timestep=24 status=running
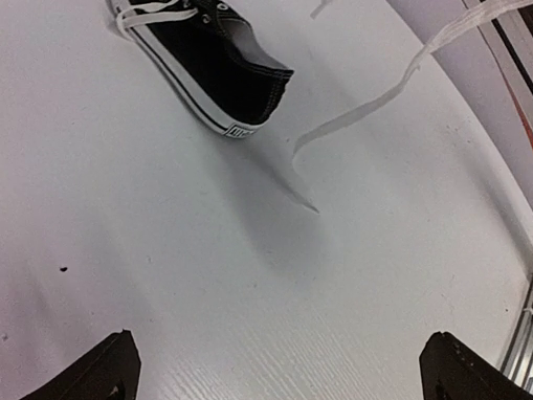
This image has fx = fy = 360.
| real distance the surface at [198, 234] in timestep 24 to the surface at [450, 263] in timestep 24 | 0.30 metres |
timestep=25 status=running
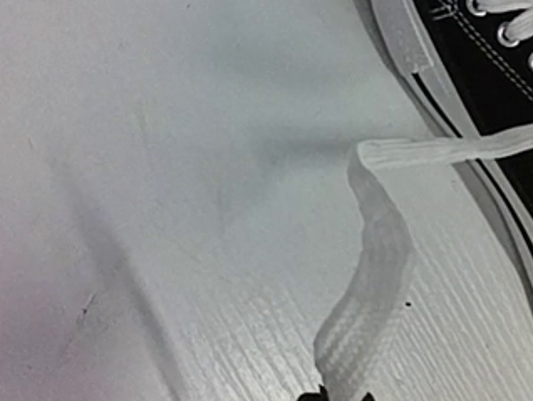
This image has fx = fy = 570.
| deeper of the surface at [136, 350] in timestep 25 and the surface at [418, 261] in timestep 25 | the surface at [418, 261] in timestep 25 |
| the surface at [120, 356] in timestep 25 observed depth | 0.18 metres |
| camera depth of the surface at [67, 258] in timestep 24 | 0.20 metres |
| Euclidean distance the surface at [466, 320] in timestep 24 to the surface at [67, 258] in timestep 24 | 0.40 metres |
